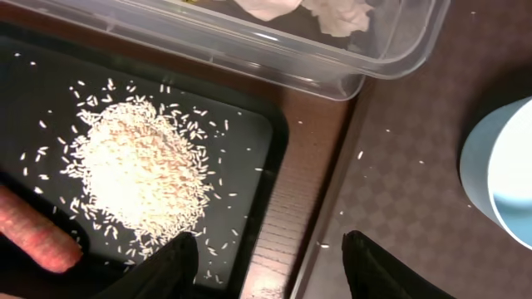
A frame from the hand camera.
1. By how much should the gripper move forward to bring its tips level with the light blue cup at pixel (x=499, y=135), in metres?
0.101
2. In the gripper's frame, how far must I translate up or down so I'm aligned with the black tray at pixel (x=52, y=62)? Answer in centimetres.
4.0 up
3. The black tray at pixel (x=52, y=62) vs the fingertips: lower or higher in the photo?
higher
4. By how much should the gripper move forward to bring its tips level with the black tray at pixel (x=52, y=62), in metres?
0.156
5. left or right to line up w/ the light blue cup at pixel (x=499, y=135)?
right
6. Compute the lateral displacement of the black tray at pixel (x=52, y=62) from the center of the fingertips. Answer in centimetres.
17.5 to the left
